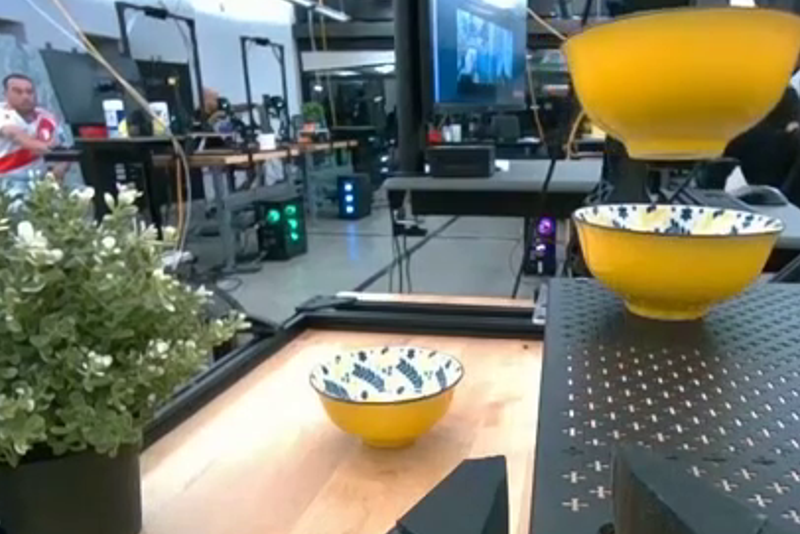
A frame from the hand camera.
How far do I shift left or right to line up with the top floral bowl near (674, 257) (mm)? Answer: right: 90
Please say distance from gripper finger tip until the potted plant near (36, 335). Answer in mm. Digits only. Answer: 286
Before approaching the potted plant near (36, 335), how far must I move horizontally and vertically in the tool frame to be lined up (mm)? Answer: left: 221; down: 36
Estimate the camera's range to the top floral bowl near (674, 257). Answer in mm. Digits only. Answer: 356
